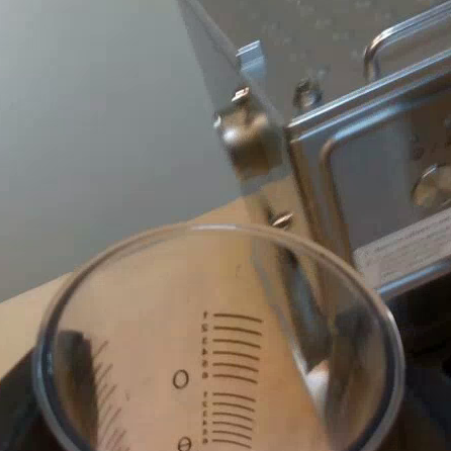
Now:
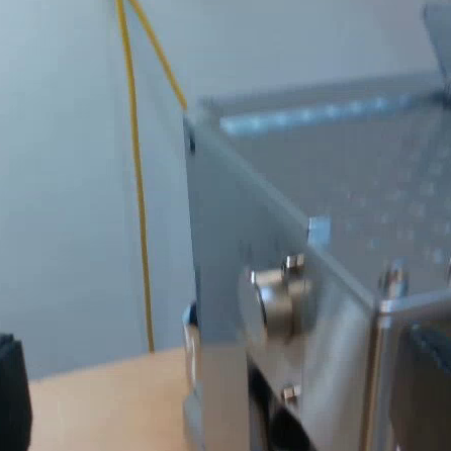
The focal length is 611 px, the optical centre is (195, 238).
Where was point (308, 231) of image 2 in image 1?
[240, 60]
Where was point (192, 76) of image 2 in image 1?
out of view
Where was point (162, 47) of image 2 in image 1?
out of view
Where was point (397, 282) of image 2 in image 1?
[309, 94]
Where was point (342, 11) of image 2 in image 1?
out of view
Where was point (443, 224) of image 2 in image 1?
[382, 13]
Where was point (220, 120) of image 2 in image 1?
out of view
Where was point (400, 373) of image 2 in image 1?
on the gripper
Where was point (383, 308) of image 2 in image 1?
[292, 125]
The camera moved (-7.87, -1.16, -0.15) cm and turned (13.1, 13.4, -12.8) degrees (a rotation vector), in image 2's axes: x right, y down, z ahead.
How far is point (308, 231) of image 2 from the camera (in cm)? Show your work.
Match in image 1: (240, 60)
Lens distortion: small
Without the rotation = (240, 60) rotated by (-13.1, -13.4, 12.8) degrees = (120, 202)
Shift in x = 120 - 308 = -188 px
Pixels from centre = 120 - 195 = -75 px
Depth = (focal length · move right - pixels from centre · move ahead) / shift = (611 · (-7.87) - (-75) · (-0.15)) / (-188) = (-4808.57 - 11.25) / (-188) = -4819.82 / (-188) = 25.6 cm
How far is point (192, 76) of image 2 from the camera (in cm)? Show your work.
Match in image 1: out of view, so can't triangulate
Estimated depth ≈ 107.3 cm
